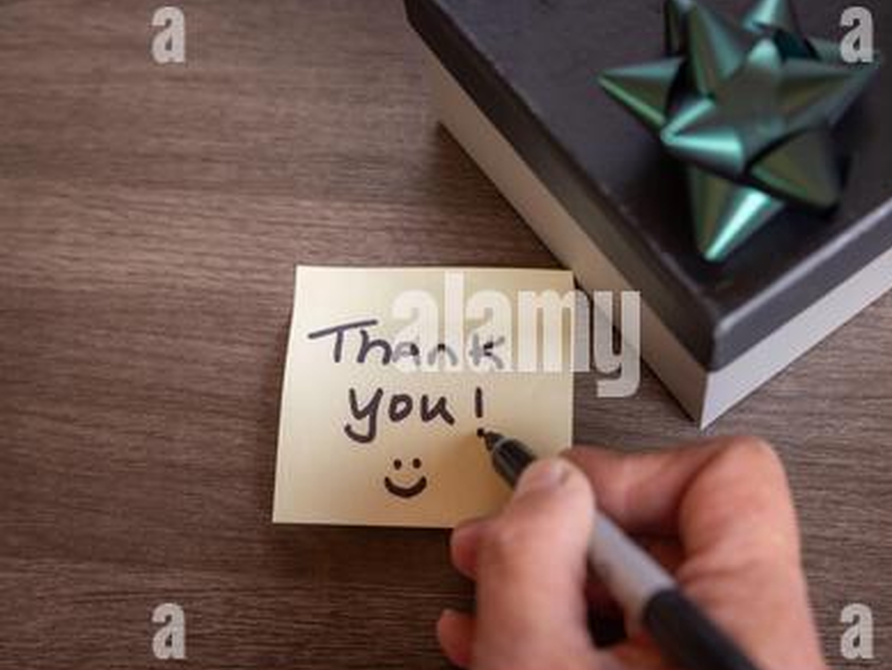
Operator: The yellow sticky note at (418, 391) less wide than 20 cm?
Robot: Yes
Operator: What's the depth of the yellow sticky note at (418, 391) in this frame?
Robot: 52.2 cm
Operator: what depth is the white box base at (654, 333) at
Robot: 50.8 cm
